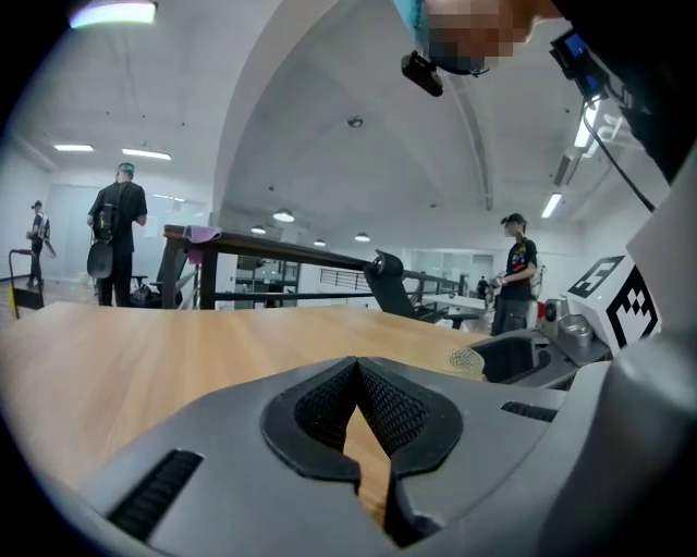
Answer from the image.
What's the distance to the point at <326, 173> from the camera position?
358.9 cm, roughly.
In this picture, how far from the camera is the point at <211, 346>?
23.7 cm, roughly.
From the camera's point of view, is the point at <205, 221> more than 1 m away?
Yes
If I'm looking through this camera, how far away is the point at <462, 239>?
About 442.0 cm.
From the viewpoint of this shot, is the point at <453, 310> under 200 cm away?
Yes
